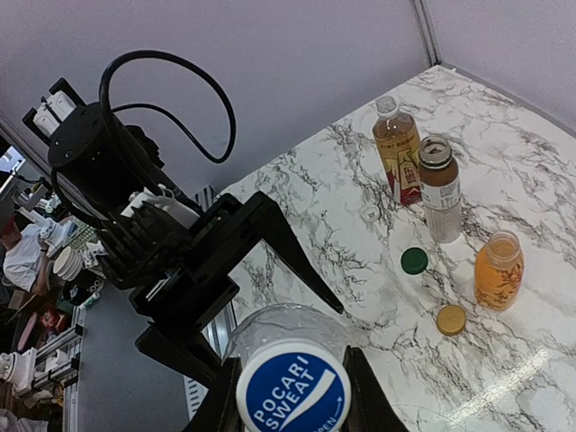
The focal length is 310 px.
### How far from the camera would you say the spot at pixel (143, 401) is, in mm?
Looks like 479 millimetres.

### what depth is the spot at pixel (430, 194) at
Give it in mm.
352 millimetres from the camera.

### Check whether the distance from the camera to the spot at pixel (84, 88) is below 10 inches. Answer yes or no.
No

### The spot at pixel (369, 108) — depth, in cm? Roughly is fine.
71 centimetres, roughly.

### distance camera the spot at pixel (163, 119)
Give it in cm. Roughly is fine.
Close to 67 centimetres.

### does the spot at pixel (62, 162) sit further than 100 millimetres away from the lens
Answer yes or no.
Yes

